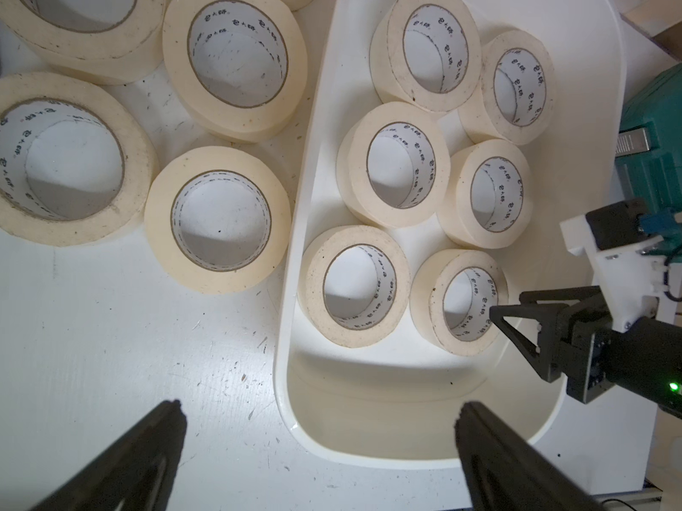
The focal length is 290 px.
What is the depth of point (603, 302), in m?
0.233
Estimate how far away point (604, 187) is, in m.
0.310
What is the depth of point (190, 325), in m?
0.270
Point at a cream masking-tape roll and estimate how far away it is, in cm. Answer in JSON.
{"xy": [236, 64], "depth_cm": 26.9}
